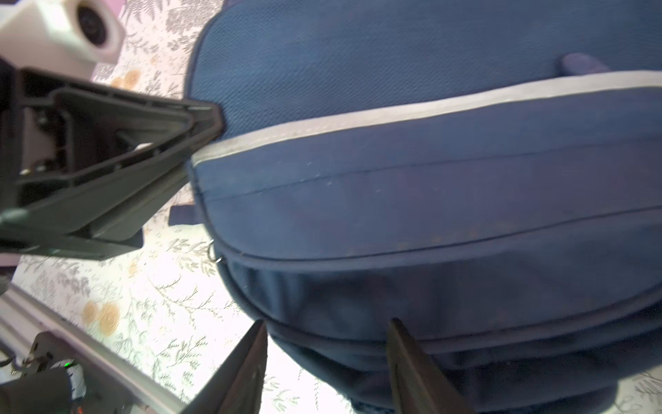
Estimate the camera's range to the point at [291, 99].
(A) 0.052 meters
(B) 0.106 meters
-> B
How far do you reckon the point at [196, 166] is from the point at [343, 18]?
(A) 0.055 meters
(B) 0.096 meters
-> B
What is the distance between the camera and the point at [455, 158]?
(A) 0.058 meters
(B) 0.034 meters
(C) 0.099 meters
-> C
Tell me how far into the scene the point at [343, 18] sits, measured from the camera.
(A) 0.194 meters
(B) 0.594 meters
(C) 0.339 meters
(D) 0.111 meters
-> D
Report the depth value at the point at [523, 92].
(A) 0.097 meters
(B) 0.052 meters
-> A
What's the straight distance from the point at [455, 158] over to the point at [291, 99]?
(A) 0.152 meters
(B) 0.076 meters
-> B
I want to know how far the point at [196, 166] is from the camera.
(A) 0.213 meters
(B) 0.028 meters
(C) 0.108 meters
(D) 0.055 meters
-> C
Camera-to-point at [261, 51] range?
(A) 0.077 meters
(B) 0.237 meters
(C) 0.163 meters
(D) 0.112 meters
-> D
